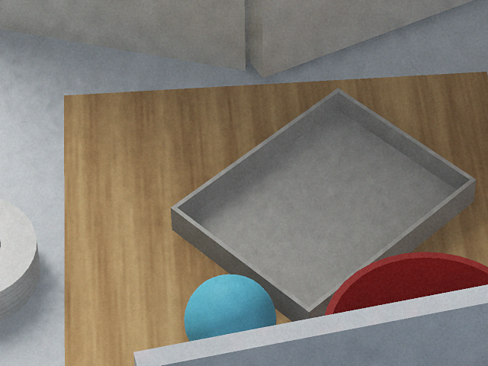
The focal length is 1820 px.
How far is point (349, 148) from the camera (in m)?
0.879
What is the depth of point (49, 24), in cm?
93.5
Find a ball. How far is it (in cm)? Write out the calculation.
Pixel: (227, 307)
Edge pixels: (185, 312), (269, 296)
Apparent span = √((269 − 185)² + (312 − 296)²) = 86 px
Actual span ≈ 3.7 cm
Depth = focal length × actual span ÷ apparent span = 1820 × 3.7 ÷ 86 = 78.3 cm
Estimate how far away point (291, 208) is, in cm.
85.2
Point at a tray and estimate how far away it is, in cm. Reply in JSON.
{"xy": [322, 203], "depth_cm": 85.4}
